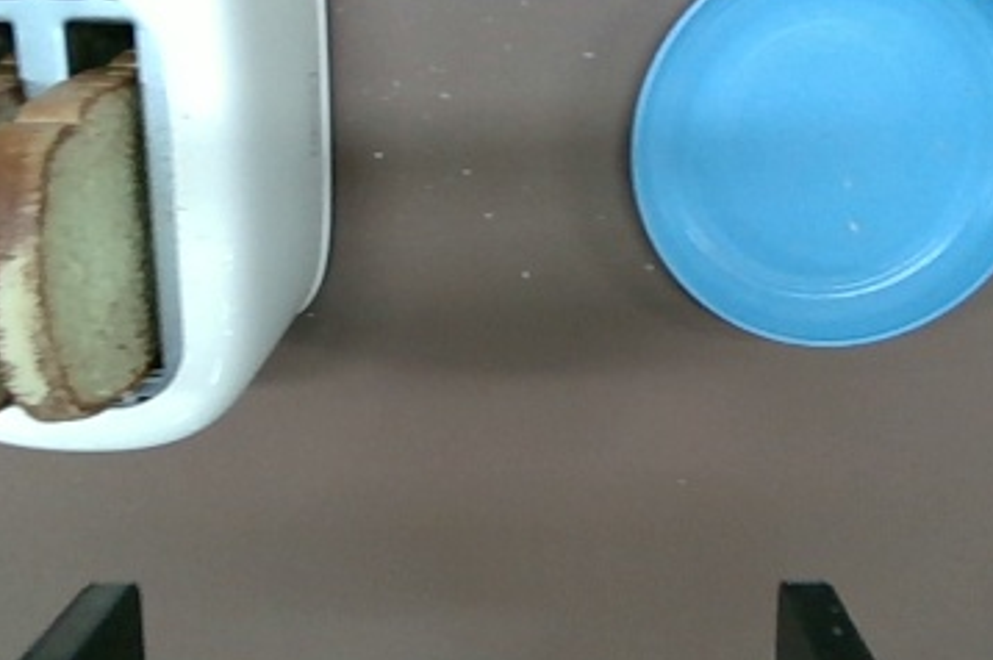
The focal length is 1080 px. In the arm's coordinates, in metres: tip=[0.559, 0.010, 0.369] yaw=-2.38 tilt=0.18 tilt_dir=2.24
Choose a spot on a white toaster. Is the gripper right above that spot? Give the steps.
White toaster: at (245, 131)
Spot straight below the gripper: (521, 117)
Error right in the picture ≈ -0.093 m
Error up in the picture ≈ 0.026 m
Picture right, in the arm's axes = (cos(yaw), sin(yaw)) = (cos(-2.38), sin(-2.38)) = (-0.724, -0.690)
Picture up, in the arm's axes = (-sin(yaw), cos(yaw)) = (0.690, -0.724)
Move = error right * picture right + error up * picture up = -0.093 * (-0.724, -0.690) + 0.026 * (0.690, -0.724) = (0.085, 0.045) m
Target = tip + move = (0.559, 0.010) + (0.085, 0.045) = (0.644, 0.055) m
Length of the move = sqrt(0.085^2 + 0.045^2) = 0.096 m
Lined up (within 0.02 m)? 0.096 >= 0.02, so no
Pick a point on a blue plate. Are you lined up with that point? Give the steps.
Blue plate: at (844, 137)
Spot straight below the gripper: (521, 117)
Error right in the picture ≈ 0.158 m
Error up in the picture ≈ -0.013 m
Picture right, in the arm's axes = (cos(yaw), sin(yaw)) = (cos(-2.38), sin(-2.38)) = (-0.724, -0.690)
Picture up, in the arm's axes = (-sin(yaw), cos(yaw)) = (0.690, -0.724)
Move = error right * picture right + error up * picture up = 0.158 * (-0.724, -0.690) + (-0.013) * (0.690, -0.724) = (-0.123, -0.100) m
Target = tip + move = (0.559, 0.010) + (-0.123, -0.100) = (0.436, -0.090) m
Length of the move = sqrt((-0.123)^2 + (-0.100)^2) = 0.159 m
Lined up (within 0.02 m)? 0.159 >= 0.02, so no
